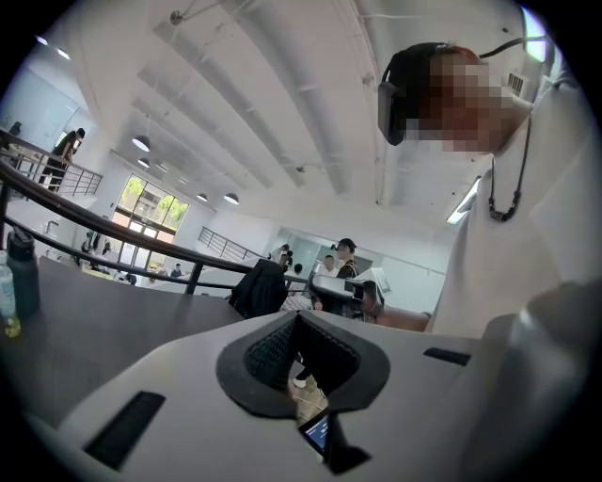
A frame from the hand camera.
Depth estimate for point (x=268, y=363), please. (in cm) 7.0 cm
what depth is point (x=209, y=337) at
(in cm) 6.1 cm
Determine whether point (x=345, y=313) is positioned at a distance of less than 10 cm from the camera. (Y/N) N
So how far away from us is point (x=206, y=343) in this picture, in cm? 5.6 cm
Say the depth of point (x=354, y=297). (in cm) 24.8 cm
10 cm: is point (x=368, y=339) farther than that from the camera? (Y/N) N
